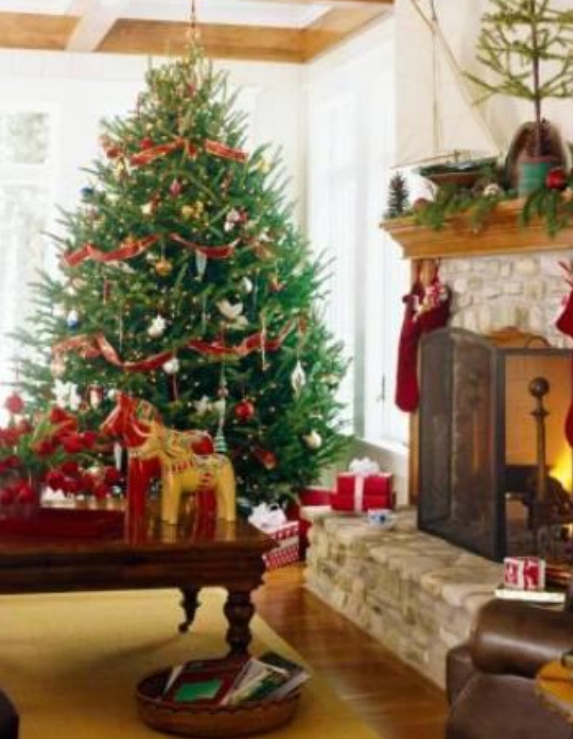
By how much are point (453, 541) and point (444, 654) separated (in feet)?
2.67

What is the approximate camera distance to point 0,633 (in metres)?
5.55

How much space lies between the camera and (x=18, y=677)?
16.1 ft

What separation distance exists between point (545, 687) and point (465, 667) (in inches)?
24.3

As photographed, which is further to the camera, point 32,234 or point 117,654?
point 32,234

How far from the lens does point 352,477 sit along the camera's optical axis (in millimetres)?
6613

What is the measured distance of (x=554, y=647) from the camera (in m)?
3.11

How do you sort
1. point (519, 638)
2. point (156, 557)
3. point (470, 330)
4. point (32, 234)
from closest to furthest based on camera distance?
point (519, 638) → point (156, 557) → point (470, 330) → point (32, 234)

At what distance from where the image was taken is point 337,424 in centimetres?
744

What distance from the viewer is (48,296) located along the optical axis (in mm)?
6953

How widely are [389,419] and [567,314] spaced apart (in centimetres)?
274

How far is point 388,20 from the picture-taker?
23.6 ft

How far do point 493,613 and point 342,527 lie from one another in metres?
2.99

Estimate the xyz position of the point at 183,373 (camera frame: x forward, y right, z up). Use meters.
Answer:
(6.80, -0.50, -0.02)

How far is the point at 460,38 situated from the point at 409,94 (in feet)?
1.34

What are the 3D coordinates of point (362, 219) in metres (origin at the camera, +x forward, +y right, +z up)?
(7.83, 0.42, 0.83)

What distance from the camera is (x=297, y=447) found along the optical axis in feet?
22.6

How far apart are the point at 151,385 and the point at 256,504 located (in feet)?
2.67

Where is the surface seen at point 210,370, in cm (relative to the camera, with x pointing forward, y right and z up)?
(686, -37, 0)

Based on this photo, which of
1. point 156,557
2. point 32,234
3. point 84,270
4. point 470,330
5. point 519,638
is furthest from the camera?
point 32,234

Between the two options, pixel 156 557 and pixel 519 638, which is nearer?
pixel 519 638

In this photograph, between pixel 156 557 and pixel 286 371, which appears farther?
pixel 286 371

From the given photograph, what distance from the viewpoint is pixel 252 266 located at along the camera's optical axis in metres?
6.81
